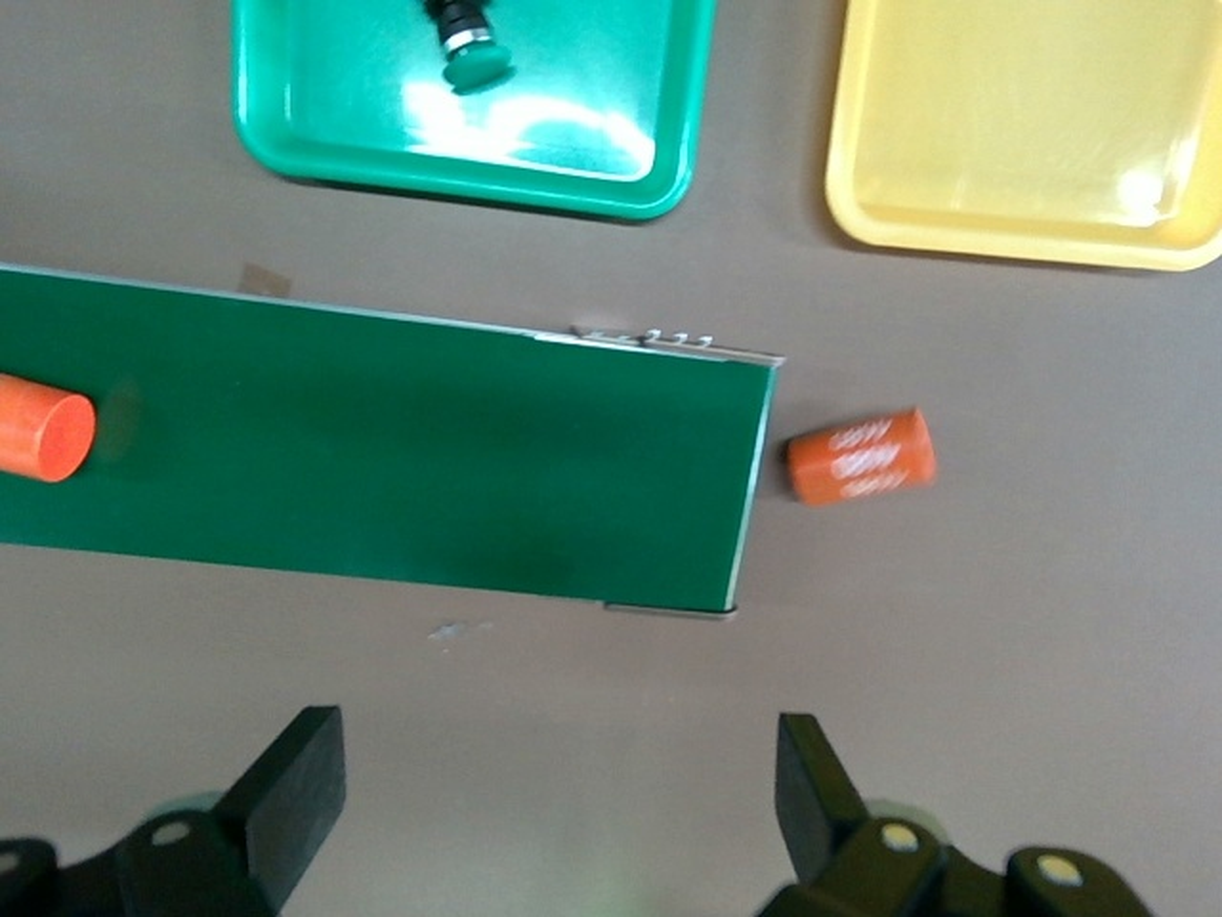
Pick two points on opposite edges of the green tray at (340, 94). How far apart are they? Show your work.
Actual span ~ 25.5 cm
Opposite edges: (233, 109), (699, 109)
Span in pixels = 699 - 233 = 466 px
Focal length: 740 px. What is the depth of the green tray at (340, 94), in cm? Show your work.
Distance = focal length * actual span / span in pixels = 740 * 25.5 / 466 = 40.5 cm
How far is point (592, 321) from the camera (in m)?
0.463
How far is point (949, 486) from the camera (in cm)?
50.9
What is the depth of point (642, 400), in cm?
40.7
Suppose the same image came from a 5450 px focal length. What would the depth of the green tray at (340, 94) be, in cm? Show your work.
Distance = focal length * actual span / span in pixels = 5450 * 25.5 / 466 = 298.2 cm
